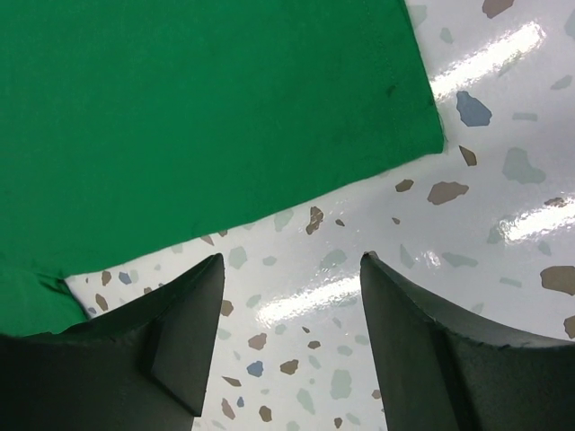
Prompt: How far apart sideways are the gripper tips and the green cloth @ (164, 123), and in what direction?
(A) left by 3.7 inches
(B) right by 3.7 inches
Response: A

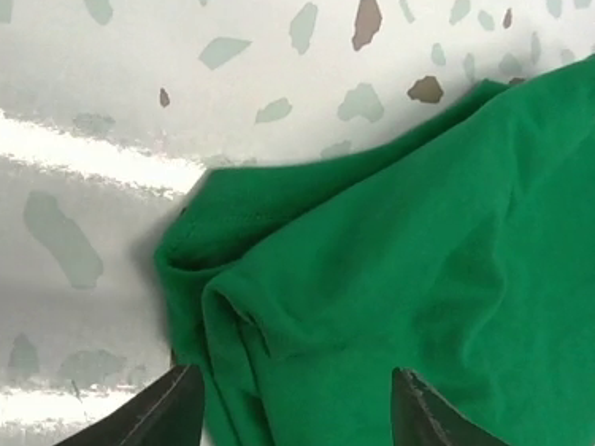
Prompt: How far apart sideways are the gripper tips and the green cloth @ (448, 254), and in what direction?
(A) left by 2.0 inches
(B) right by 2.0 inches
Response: B

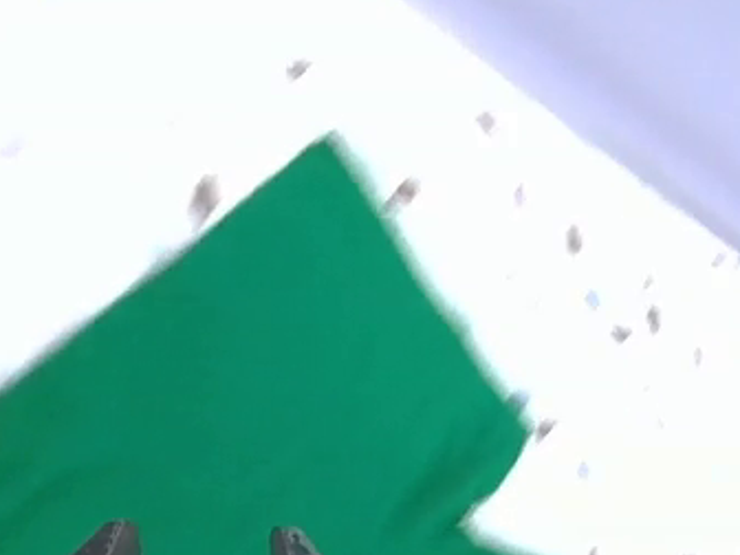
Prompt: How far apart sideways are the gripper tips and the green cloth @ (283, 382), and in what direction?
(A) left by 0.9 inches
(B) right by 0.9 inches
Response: B

